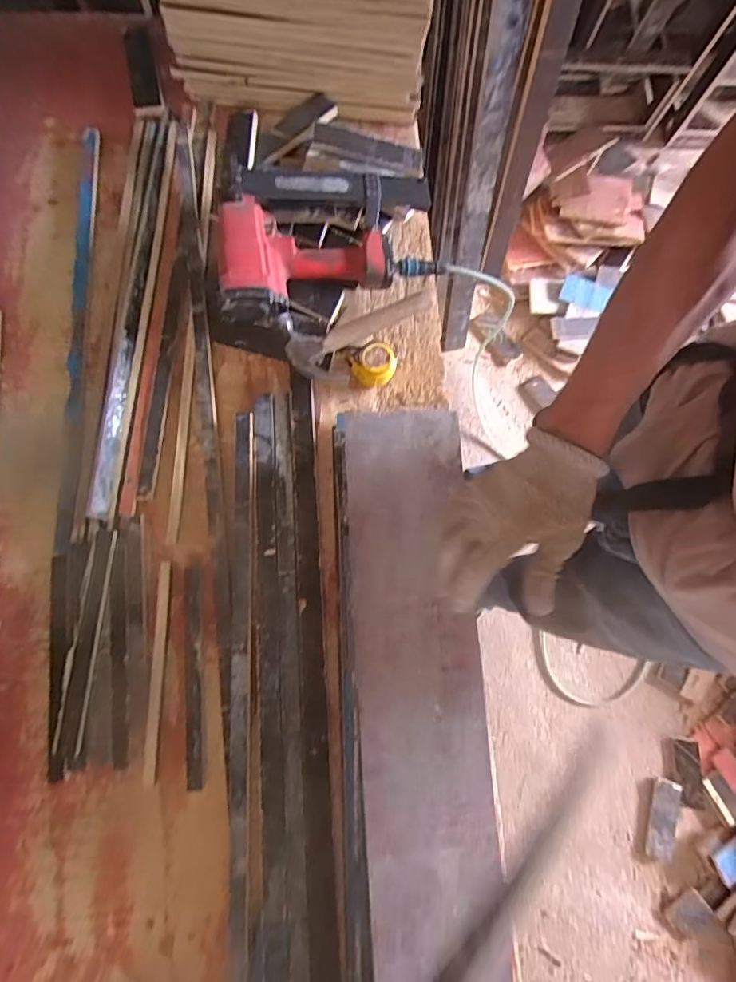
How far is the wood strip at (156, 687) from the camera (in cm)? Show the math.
Endpoints: (166, 561), (148, 785)
True span ~ 30.5 cm
Apparent span = sqrt((166 - 148)**2 + (785 - 561)**2) = 225 px
Focal length ~ 470 px
Depth = focal length * true span / apparent span = 470 * 30.5 / 225 = 63.7 cm
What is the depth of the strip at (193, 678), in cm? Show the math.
Endpoints: (192, 564), (195, 791)
True span ~ 30.6 cm
Apparent span = sqrt((195 - 192)**2 + (791 - 564)**2) = 227 px
Depth = focal length * true span / apparent span = 470 * 30.6 / 227 = 63.4 cm
